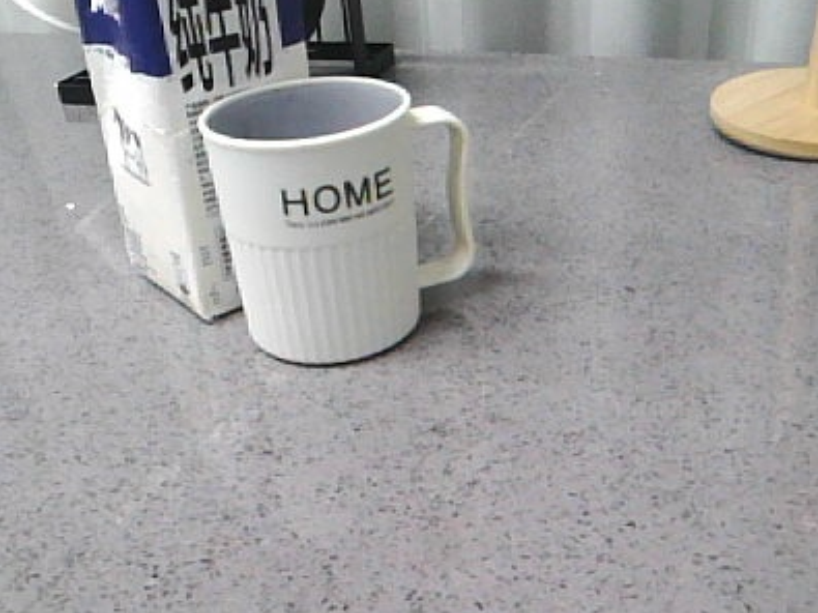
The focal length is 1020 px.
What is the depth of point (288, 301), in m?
0.406
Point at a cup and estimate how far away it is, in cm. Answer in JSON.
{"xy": [311, 156], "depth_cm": 36.7}
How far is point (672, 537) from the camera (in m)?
0.324
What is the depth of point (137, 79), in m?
0.409
